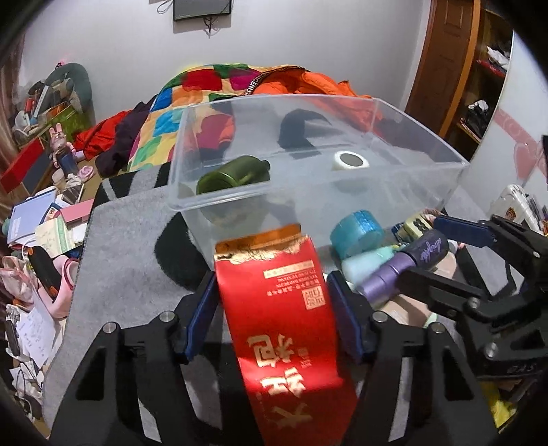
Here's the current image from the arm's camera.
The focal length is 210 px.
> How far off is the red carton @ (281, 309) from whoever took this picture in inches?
3.8 inches
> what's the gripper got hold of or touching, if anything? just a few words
a red item with pale markings
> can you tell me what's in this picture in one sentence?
a black gripper is at a grey table with a red patterned item between its fingers, a clear plastic bin and some colourful tube-like things nearby, and a cluttered room with a window behind.
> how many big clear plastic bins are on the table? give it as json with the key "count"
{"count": 1}
